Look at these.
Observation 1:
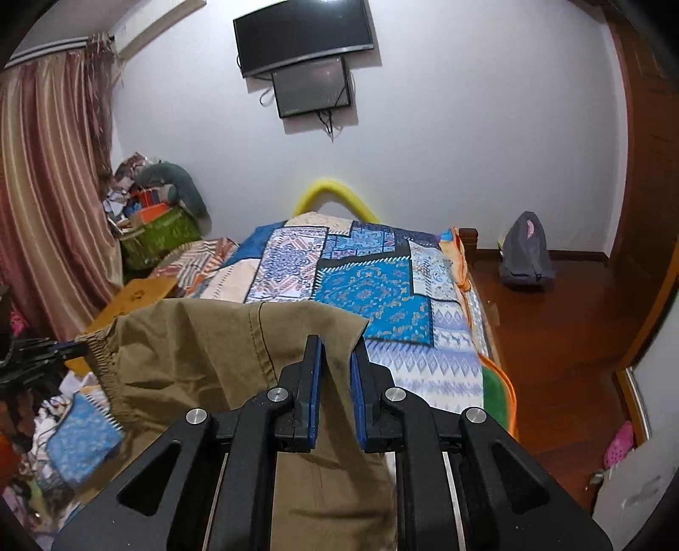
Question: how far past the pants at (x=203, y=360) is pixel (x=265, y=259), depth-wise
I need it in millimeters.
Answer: 553 mm.

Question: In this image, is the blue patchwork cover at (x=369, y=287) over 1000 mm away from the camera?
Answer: No.

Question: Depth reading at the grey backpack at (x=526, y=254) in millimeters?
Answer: 1103 mm.

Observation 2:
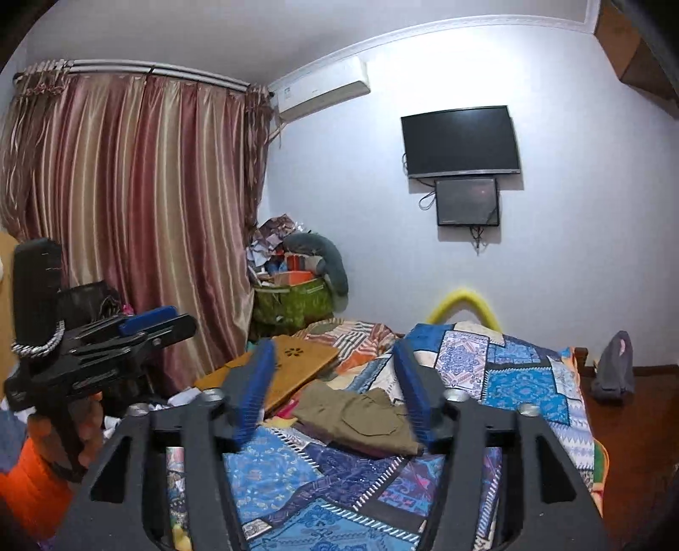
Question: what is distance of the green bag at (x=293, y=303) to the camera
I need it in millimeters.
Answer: 1754 mm.

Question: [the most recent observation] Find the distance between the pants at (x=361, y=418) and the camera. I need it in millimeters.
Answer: 508 mm.

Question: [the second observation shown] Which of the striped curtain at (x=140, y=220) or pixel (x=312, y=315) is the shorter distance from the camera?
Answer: The striped curtain at (x=140, y=220).

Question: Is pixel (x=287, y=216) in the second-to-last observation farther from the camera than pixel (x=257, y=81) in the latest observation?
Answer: No.

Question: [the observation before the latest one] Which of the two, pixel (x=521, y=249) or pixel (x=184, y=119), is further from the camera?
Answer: Pixel (x=184, y=119).

